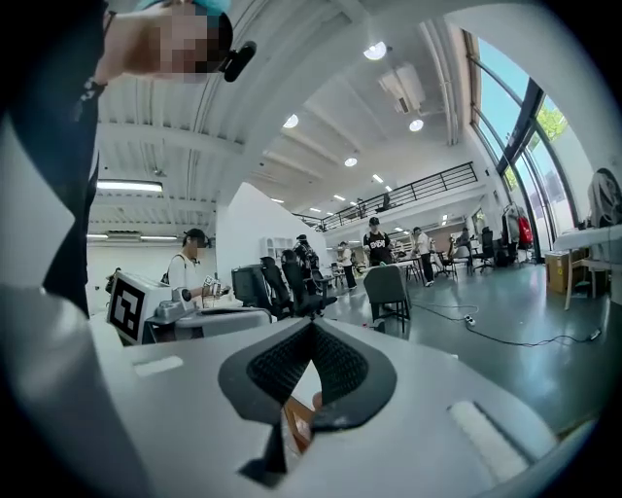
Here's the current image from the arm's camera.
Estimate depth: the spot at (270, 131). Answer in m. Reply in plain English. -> Roughly 1.28 m from the viewpoint.
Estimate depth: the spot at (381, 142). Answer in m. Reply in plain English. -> Roughly 5.08 m from the viewpoint.
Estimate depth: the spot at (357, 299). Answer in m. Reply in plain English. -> Roughly 3.16 m from the viewpoint.
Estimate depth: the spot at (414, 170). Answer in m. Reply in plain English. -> Roughly 4.63 m from the viewpoint.
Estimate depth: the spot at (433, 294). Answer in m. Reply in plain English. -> Roughly 2.21 m from the viewpoint.
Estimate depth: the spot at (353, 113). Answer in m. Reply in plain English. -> Roughly 3.77 m from the viewpoint.
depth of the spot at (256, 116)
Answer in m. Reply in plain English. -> It's roughly 1.23 m from the lens.
